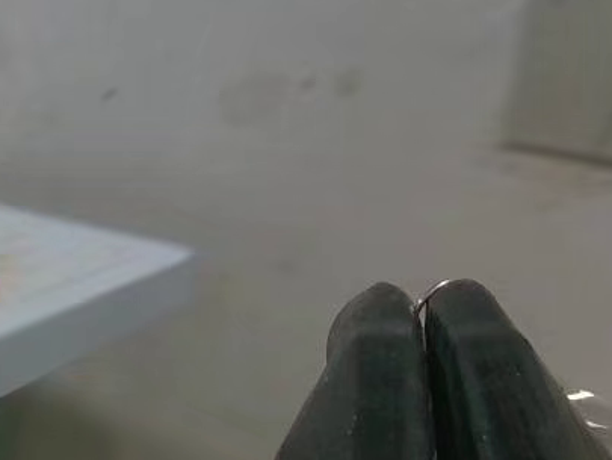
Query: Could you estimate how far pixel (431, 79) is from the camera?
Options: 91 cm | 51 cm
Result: 51 cm
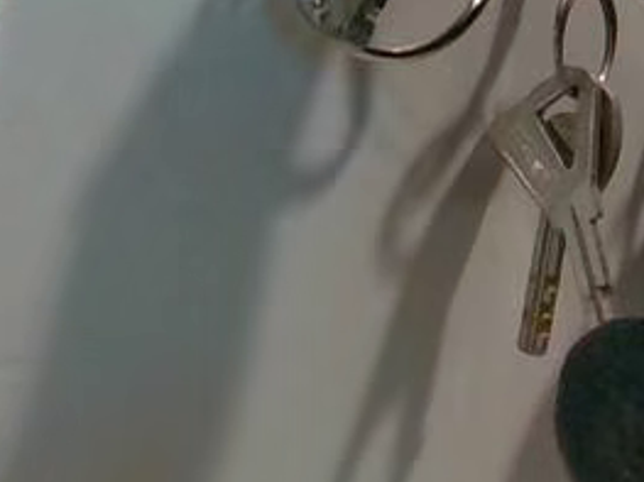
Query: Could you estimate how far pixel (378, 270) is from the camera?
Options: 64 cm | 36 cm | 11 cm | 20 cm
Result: 20 cm
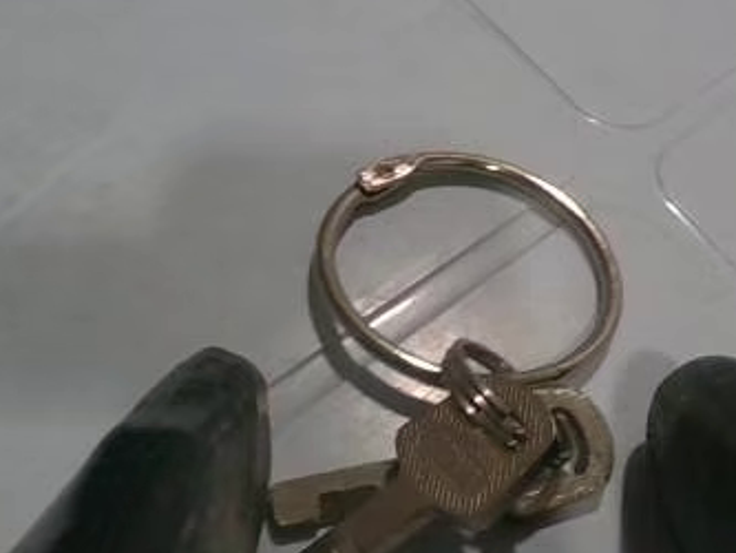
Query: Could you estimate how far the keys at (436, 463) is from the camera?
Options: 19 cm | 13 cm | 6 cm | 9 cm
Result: 9 cm
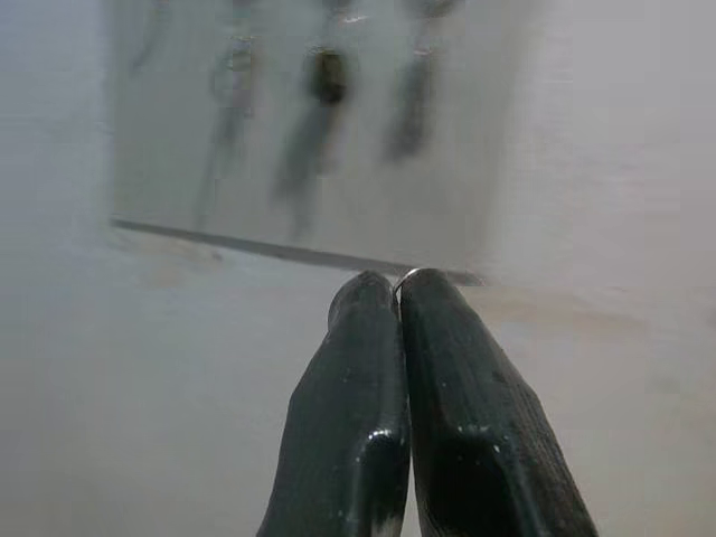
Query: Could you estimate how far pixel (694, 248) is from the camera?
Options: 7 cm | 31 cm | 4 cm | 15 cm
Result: 31 cm
